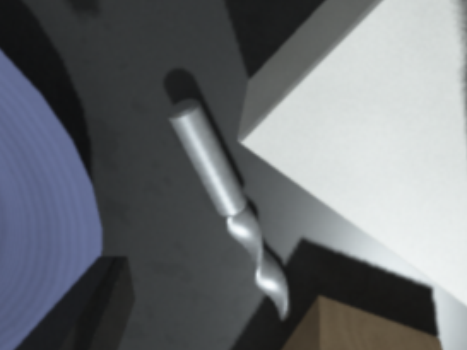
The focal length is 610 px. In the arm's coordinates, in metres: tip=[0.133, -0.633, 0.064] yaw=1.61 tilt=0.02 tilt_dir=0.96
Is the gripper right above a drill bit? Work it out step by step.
Drill bit: at (228, 197)
Spot straight below the gripper: (313, 160)
Gap right in the image ~ -0.023 m
Gap up in the image ~ -0.006 m
Image right, in the arm's axes = (cos(yaw), sin(yaw)) = (cos(1.61), sin(1.61)) = (-0.039, 0.999)
Image up, in the arm's axes = (-sin(yaw), cos(yaw)) = (-0.999, -0.039)
Move = gap right * image right + gap up * image up = -0.023 * (-0.039, 0.999) + (-0.006) * (-0.999, -0.039) = (0.007, -0.023) m
New position = tip + move = (0.133, -0.633) + (0.007, -0.023) = (0.140, -0.656) m
Distance to move = sqrt(0.007**2 + (-0.023)**2) = 0.024 m
Lined up (within 0.02 m)? 0.024 >= 0.02, so no
